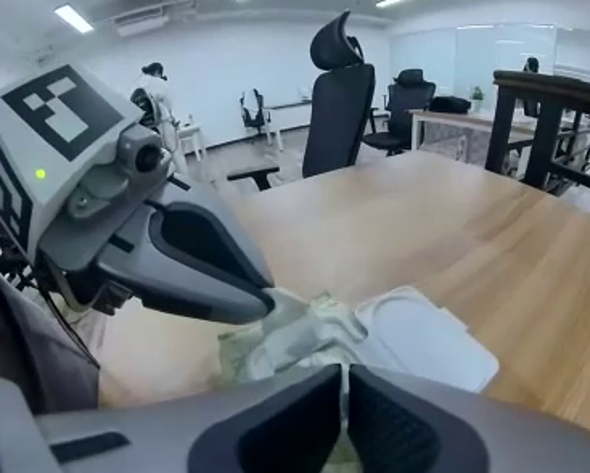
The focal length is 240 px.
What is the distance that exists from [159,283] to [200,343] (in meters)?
0.139

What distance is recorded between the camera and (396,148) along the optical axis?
2054 millimetres

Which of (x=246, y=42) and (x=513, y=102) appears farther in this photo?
(x=246, y=42)

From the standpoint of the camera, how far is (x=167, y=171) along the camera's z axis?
0.165 metres

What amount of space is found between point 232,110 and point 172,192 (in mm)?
6004

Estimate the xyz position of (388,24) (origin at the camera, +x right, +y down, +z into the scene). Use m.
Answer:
(2.064, -5.384, 4.715)

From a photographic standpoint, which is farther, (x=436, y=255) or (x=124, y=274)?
(x=436, y=255)

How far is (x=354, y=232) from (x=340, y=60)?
668 mm

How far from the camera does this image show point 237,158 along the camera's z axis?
15.575 ft

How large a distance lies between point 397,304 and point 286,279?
0.156 metres

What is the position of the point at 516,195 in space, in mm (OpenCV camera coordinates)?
(443, -91, 364)

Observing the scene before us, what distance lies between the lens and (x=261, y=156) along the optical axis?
14.858 feet

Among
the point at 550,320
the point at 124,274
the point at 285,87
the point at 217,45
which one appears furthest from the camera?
the point at 285,87

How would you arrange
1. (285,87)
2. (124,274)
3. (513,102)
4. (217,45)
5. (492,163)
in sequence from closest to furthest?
(124,274), (513,102), (492,163), (217,45), (285,87)

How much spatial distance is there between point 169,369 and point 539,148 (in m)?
0.922

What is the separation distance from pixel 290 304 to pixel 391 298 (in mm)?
76

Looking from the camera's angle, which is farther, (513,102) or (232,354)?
(513,102)

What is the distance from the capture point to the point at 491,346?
158 mm

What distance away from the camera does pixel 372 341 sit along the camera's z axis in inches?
5.36

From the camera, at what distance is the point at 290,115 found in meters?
5.373

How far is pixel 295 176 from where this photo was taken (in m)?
3.253

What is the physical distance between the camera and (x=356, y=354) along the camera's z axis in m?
0.128

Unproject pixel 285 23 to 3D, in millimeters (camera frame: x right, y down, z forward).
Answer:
(-430, -4830, 4620)
